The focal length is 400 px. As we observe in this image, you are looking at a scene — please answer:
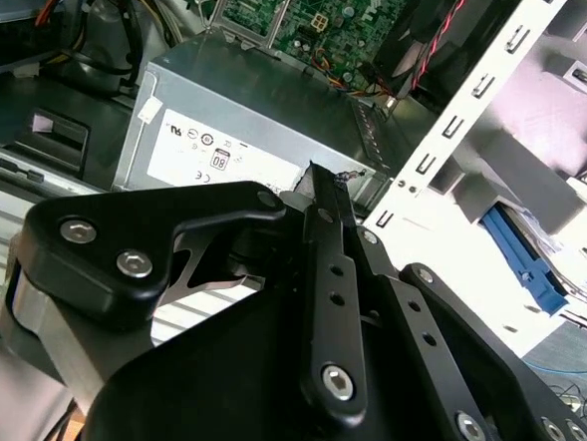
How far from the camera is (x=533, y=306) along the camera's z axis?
1.586 feet

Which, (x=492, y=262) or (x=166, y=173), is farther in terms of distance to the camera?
(x=492, y=262)

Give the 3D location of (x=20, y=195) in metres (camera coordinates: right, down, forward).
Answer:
(-0.154, -0.014, 0.220)

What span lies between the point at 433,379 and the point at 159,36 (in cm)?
33.5

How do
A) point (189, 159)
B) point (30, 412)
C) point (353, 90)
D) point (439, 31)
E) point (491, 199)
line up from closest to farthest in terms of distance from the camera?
point (439, 31)
point (189, 159)
point (353, 90)
point (491, 199)
point (30, 412)

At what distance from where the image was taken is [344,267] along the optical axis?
0.096 metres

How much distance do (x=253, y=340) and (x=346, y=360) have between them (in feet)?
0.058

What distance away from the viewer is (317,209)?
0.123m

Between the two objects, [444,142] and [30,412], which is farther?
[30,412]

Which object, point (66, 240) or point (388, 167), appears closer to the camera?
point (66, 240)

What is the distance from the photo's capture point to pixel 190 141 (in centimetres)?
21.2

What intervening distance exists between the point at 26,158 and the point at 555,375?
2208 mm

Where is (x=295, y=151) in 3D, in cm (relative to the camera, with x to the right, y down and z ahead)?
(0.1, -3.8, 21.4)

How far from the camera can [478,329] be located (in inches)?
3.88

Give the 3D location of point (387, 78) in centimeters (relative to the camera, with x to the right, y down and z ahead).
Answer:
(5.6, -8.4, 23.2)

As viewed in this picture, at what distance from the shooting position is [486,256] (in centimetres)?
44.3

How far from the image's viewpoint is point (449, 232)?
0.426 m

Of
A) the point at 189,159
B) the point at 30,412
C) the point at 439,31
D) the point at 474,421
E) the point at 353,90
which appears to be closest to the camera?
the point at 474,421

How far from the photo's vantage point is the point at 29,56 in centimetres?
28.8

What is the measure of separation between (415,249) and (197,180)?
29.2 centimetres

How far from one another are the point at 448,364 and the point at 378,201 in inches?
5.64

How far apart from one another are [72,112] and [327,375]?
326mm

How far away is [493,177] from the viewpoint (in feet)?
1.247
